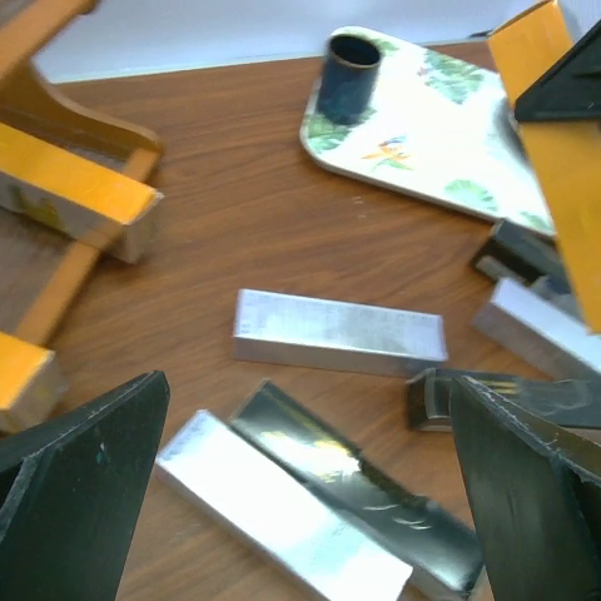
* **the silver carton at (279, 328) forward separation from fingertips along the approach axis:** 6 in
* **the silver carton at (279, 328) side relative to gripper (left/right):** left
